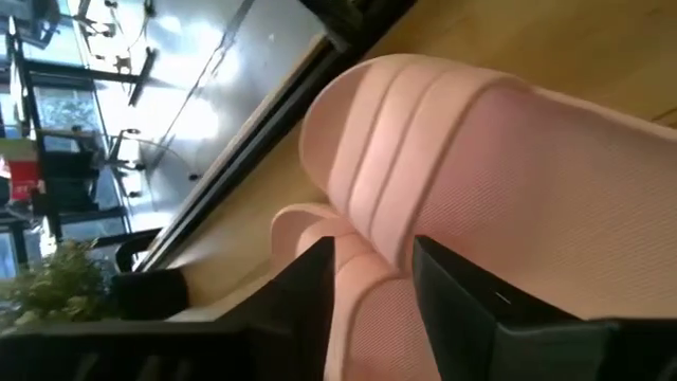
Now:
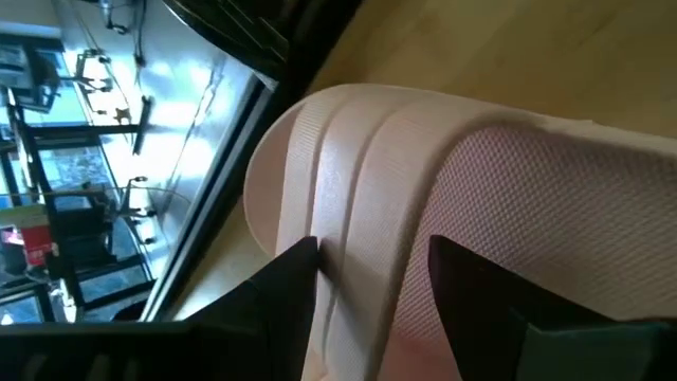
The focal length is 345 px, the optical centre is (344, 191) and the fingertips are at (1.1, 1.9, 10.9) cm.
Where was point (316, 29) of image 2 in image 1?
[385, 8]
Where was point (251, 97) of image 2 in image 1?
[317, 56]
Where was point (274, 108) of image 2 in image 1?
[334, 68]
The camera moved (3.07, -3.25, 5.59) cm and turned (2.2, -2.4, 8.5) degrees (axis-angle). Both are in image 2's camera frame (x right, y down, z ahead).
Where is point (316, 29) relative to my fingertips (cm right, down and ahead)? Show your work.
Same point in image 1: (385, 8)
Lens distortion: small
Without the rotation = (385, 8) rotated by (-2.2, 2.4, -8.5) degrees = (373, 19)
Shift in x = 373 - 316 = 57 px
Pixels from centre = 373 - 344 = 29 px
Depth = (focal length * move right - pixels from centre * move ahead) / shift = (345 * 3.07 - 29 * 5.59) / 57 = (1059.15 - 162.11) / 57 = 897.04 / 57 = 15.7 cm
Right of the camera = (x - centre x) * depth / focal length = (316 - 344) * 15.7 / 345 = -1.3 cm
Down from the camera = (y - centre y) * depth / focal length = (29 - 191) * 15.7 / 345 = -7.4 cm
Offset = (right, down, depth) - fingertips = (-1.3, -7.4, 15.7) - (1.1, 1.9, 10.9) = (-2.4, -9.3, 4.8) cm
Between the fingers? no
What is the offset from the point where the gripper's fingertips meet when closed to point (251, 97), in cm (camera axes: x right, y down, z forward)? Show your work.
Same point in image 1: (317, 56)
Lens distortion: small
Without the rotation = (317, 56) rotated by (-2.2, 2.4, -8.5) degrees = (313, 76)
Shift in x = 313 - 251 = 62 px
Pixels from centre = 313 - 344 = -31 px
Depth = (focal length * move right - pixels from centre * move ahead) / shift = (345 * 3.07 - (-31) * 5.59) / 62 = (1059.15 - (-173.29)) / 62 = 1232.44 / 62 = 19.9 cm
Right of the camera = (x - centre x) * depth / focal length = (251 - 344) * 19.9 / 345 = -5.4 cm
Down from the camera = (y - centre y) * depth / focal length = (97 - 191) * 19.9 / 345 = -5.4 cm
Offset = (right, down, depth) - fingertips = (-5.4, -5.4, 19.9) - (1.1, 1.9, 10.9) = (-6.5, -7.3, 9.0) cm
Between the fingers? no
